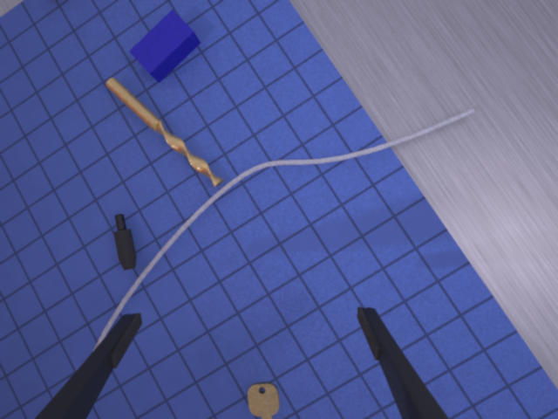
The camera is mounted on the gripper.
distance between the plug at 125,243 and the key at 263,400 (m): 0.129
camera depth of the block at 165,46 (m): 0.218
the plug at 125,243 camera depth (m): 0.216
distance camera to the spot at 270,355 (m): 0.210
depth at the key at 263,400 (m): 0.206
sensor-to-spot at 406,178 distance (m): 0.208
distance from camera to the spot at 289,143 (m): 0.218
